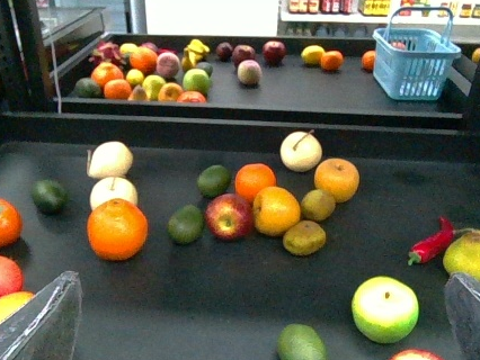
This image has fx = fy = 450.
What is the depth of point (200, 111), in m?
1.15
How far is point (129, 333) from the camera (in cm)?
60.2
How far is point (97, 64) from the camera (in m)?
1.56
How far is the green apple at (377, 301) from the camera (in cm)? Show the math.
True size: about 8.2 cm
Edges: (361, 285), (408, 332)
Apparent size = sqrt((408 - 361)^2 + (332 - 285)^2) = 66 px
Depth = focal length * true size / apparent size = 450 * 8.2 / 66 = 55.9 cm
